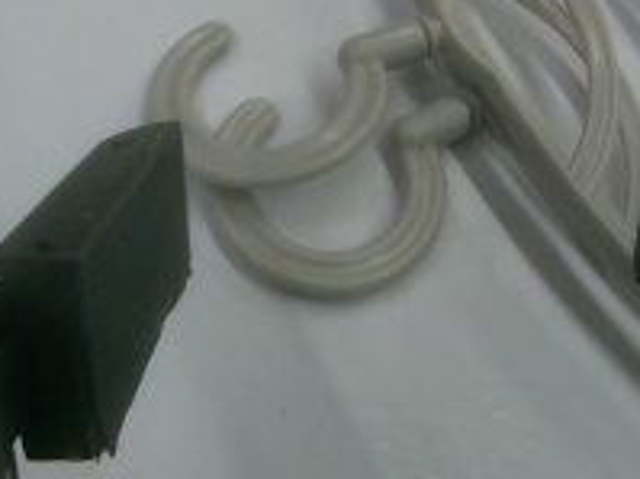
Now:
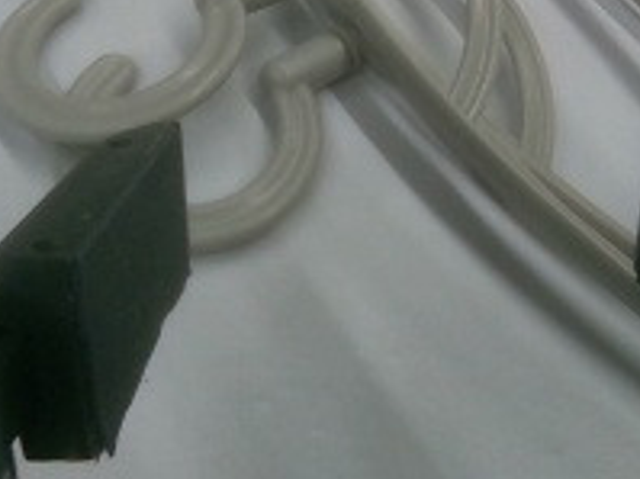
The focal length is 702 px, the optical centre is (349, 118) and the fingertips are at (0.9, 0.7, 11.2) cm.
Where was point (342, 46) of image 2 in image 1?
[467, 110]
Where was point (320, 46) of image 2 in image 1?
[446, 108]
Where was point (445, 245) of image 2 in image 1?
[549, 309]
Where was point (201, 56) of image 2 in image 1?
[345, 115]
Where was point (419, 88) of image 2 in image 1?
[529, 146]
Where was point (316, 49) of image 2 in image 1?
[443, 111]
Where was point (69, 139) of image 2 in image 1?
[217, 181]
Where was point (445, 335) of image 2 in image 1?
[545, 394]
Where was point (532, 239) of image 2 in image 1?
[628, 308]
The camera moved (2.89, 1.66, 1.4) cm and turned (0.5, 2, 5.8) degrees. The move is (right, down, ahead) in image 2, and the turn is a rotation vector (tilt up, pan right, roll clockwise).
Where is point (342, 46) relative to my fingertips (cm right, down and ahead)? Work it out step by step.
In image 1: (467, 110)
Lens distortion: small
Corrected for the turn = (467, 110) rotated by (-0.5, -2, -5.8) degrees = (441, 106)
Shift in x = 441 − 342 = 99 px
Pixels from centre = 441 − 349 = 92 px
Depth = (focal length × move right − pixels from centre × move ahead) / shift = (702 × 2.89 − 92 × 1.4) / 99 = (2028.78 − 128.8) / 99 = 1899.98 / 99 = 19.2 cm
Right of the camera = (x − centre x) × depth / focal length = (342 − 349) × 19.2 / 702 = -0.2 cm
Down from the camera = (y − centre y) × depth / focal length = (46 − 118) × 19.2 / 702 = -2.0 cm
Offset = (right, down, depth) − fingertips = (-0.2, -2.0, 19.2) − (0.9, 0.7, 11.2) = (-1.1, -2.7, 8.0) cm
Between the fingers? no
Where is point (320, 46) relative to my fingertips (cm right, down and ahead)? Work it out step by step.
In image 1: (446, 108)
Lens distortion: small
Corrected for the turn = (446, 108) rotated by (-0.5, -2, -5.8) degrees = (420, 106)
Shift in x = 420 − 320 = 100 px
Pixels from centre = 420 − 349 = 71 px
Depth = (focal length × move right − pixels from centre × move ahead) / shift = (702 × 2.89 − 71 × 1.4) / 100 = (2028.78 − 99.4) / 100 = 1929.38 / 100 = 19.3 cm
Right of the camera = (x − centre x) × depth / focal length = (320 − 349) × 19.3 / 702 = -0.8 cm
Down from the camera = (y − centre y) × depth / focal length = (46 − 118) × 19.3 / 702 = -2.0 cm
Offset = (right, down, depth) − fingertips = (-0.8, -2.0, 19.3) − (0.9, 0.7, 11.2) = (-1.7, -2.7, 8.1) cm
Between the fingers? no
